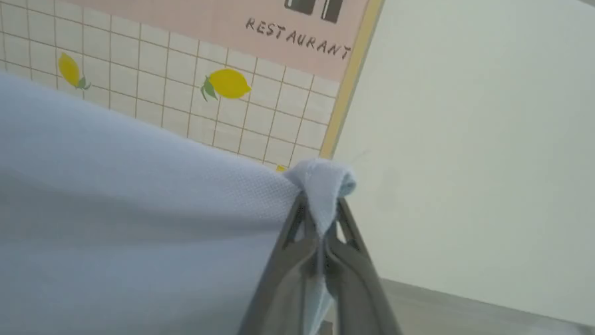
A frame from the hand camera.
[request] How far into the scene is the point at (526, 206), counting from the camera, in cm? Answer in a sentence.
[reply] It's 81.4 cm away.
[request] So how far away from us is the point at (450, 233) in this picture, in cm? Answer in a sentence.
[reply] It's roughly 86.0 cm from the lens.
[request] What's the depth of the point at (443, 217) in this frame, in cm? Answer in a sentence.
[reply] Its depth is about 84.0 cm.
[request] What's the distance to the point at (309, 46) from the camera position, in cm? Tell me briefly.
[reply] Close to 54.2 cm.
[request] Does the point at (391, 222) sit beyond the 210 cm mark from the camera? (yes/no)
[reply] no
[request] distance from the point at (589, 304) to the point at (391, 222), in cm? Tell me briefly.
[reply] Roughly 69.8 cm in a straight line.
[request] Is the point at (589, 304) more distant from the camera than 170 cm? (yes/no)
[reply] no
